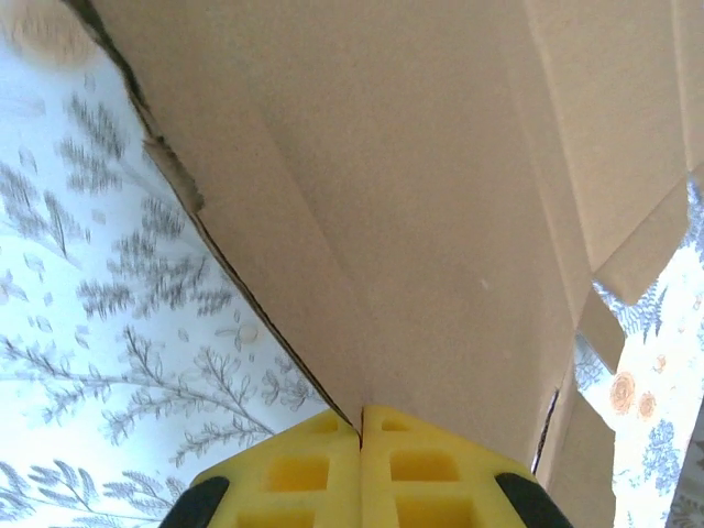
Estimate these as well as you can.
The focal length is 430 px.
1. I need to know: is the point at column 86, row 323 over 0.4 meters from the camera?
No
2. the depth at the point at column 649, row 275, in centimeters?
~34.2 centimeters
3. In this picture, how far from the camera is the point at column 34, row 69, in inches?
~6.0 inches
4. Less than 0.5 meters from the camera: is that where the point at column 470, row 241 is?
Yes
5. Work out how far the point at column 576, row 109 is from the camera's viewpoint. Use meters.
~0.273 meters
